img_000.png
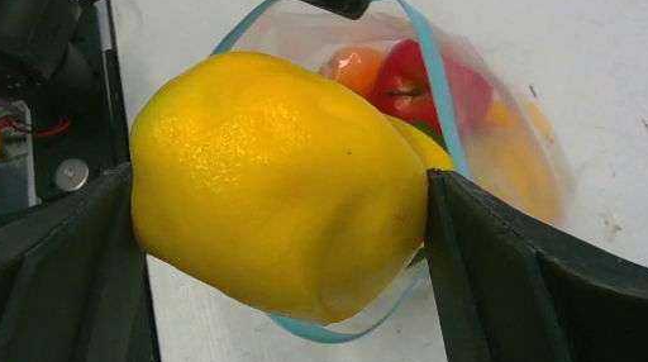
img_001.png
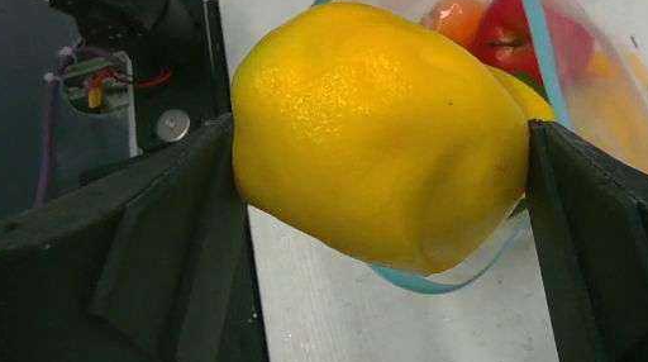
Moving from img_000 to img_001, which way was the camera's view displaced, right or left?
Left

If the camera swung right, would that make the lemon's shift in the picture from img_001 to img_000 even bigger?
Yes

